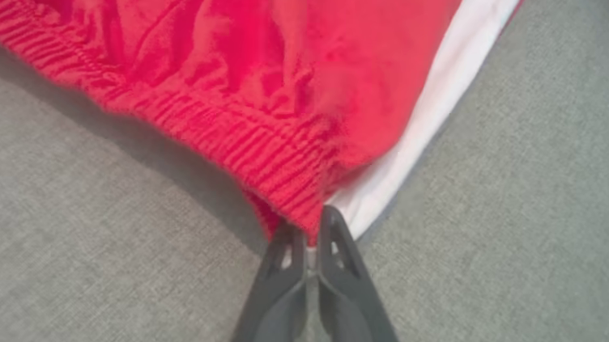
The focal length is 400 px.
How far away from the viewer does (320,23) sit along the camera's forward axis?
158 mm

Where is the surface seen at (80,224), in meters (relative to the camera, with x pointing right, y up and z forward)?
(-0.069, -0.017, 0.123)

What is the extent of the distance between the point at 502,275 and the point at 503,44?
0.388 feet

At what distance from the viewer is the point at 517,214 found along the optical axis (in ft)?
0.486

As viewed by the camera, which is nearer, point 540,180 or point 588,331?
point 588,331

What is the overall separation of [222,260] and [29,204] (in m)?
0.062

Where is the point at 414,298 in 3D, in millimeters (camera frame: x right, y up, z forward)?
(35, -42, 126)

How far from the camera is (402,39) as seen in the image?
161mm

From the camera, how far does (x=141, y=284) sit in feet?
0.384

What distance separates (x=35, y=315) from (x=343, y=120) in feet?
0.348

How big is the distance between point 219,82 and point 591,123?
0.550 ft

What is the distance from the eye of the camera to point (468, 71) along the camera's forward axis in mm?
172

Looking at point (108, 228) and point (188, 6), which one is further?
point (188, 6)

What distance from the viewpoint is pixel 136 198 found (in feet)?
0.427

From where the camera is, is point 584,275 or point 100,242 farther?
point 584,275

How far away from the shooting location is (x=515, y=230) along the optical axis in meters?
0.145

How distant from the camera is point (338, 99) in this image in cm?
13.4

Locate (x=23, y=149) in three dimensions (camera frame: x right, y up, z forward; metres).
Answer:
(-0.094, 0.007, 0.135)

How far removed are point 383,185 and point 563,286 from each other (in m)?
0.076

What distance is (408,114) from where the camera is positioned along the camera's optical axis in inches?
5.74
